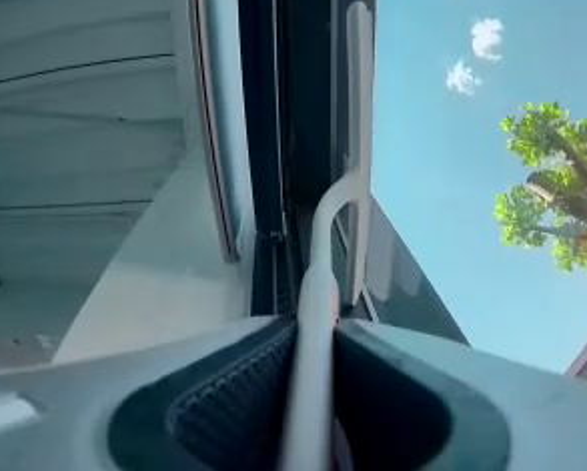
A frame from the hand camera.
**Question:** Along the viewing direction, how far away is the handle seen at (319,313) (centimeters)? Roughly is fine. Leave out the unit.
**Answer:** 11

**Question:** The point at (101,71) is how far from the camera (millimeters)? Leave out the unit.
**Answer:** 1088

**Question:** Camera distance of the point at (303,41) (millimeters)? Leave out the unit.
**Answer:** 266

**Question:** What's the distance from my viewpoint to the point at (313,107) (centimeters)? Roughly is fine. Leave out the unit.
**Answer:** 31

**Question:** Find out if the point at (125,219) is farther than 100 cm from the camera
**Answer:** Yes

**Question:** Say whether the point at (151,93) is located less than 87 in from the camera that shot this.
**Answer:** Yes

